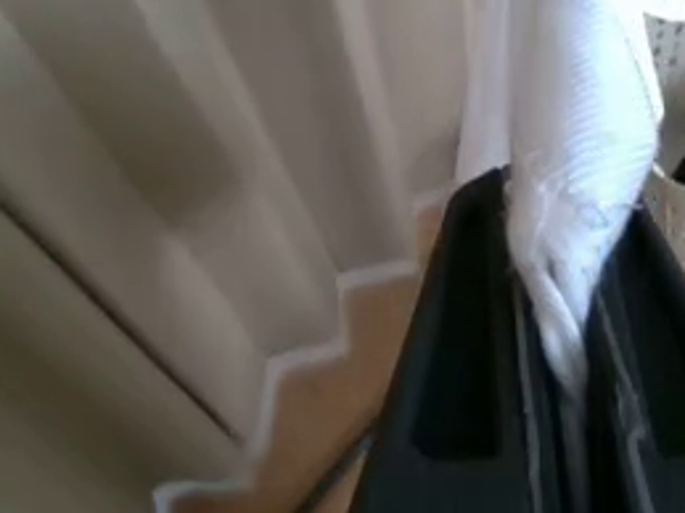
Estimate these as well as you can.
Prompt: What's the camera depth reading for the point at (374, 178)? Reply in plain English.
Response: The depth of the point at (374, 178) is 1.28 m.

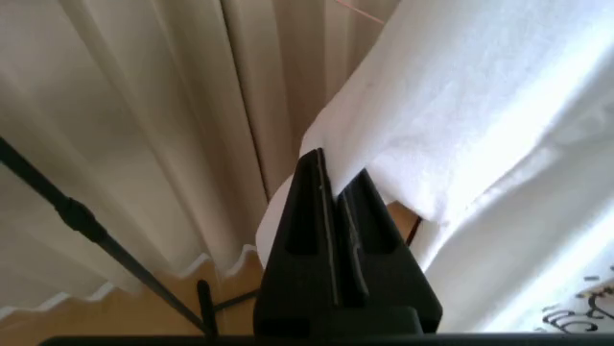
Prompt: What's the camera depth reading for the point at (150, 328)? Reply in plain English.
Response: The depth of the point at (150, 328) is 1.10 m.

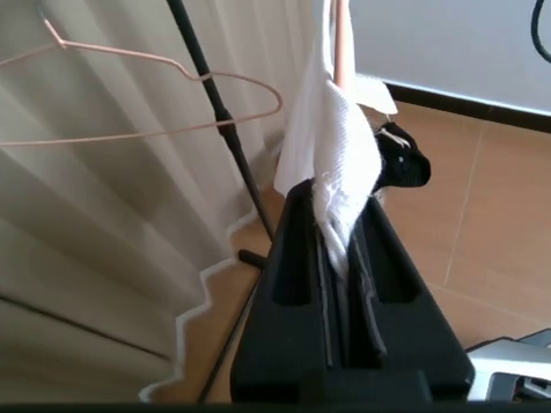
Prompt: What's the camera depth reading for the point at (490, 61)? Reply in plain English.
Response: The depth of the point at (490, 61) is 1.48 m.

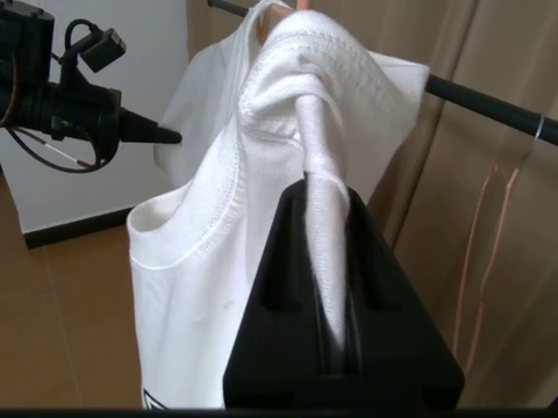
Prompt: What's the camera depth reading for the point at (9, 21)? Reply in plain English.
Response: The depth of the point at (9, 21) is 0.37 m.

